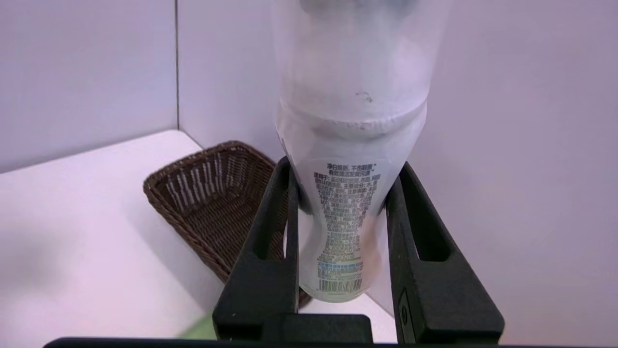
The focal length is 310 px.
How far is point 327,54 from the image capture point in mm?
75

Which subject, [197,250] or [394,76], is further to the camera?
[197,250]

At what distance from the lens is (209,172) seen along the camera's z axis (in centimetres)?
54.7

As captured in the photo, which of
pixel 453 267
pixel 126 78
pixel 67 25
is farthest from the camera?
pixel 126 78

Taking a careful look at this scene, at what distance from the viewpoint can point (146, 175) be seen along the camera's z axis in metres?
0.60

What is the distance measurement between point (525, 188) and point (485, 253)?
0.305 feet

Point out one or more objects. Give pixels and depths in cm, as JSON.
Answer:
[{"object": "white plastic bottle", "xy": [347, 193], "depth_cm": 9.5}]

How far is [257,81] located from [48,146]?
40.4cm

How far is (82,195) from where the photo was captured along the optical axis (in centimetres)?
53.2

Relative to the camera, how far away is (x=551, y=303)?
0.34 meters

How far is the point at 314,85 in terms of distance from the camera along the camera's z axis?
7.9cm

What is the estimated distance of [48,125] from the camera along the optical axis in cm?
54.3

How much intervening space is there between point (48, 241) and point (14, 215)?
7.9cm

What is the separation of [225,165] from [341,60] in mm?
519

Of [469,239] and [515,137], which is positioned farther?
[469,239]

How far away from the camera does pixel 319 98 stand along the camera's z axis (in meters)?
0.08

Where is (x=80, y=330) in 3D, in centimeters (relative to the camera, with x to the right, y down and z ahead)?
(-28.3, 18.9, 38.1)

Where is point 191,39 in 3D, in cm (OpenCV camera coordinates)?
(-22.8, -25.9, 59.3)
